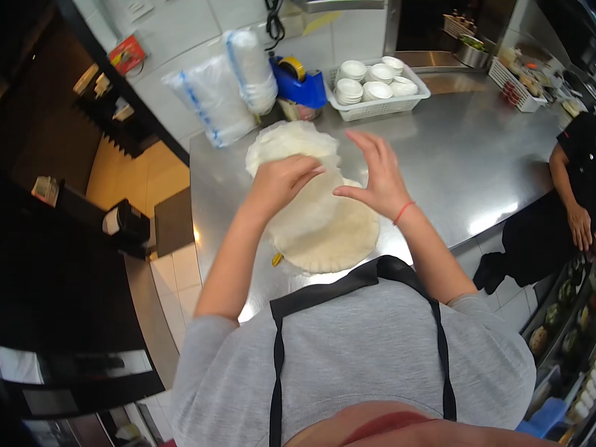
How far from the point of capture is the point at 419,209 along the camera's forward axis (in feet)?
1.00

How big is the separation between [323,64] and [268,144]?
0.41m

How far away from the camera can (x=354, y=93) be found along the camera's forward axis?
0.56 meters

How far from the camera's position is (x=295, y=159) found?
0.987ft

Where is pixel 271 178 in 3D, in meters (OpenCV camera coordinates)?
(-0.035, -0.059, 0.299)

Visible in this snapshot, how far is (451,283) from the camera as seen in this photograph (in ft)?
0.91

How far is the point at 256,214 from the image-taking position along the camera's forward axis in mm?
311

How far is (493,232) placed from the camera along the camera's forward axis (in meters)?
1.05

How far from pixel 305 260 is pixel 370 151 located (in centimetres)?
29.9

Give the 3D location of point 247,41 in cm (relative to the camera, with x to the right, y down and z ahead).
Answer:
(-11.7, -38.3, 36.1)

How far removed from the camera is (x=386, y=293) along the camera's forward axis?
0.764 feet

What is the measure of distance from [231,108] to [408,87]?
20.73 inches

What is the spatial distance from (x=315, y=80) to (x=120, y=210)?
5.341ft

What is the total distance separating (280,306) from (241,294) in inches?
4.20

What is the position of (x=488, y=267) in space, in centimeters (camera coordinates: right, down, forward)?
(137.1, 31.6, 121.6)

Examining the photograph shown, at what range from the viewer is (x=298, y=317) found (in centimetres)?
23.6

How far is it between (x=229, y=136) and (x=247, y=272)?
1.646 ft

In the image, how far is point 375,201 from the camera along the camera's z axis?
313mm
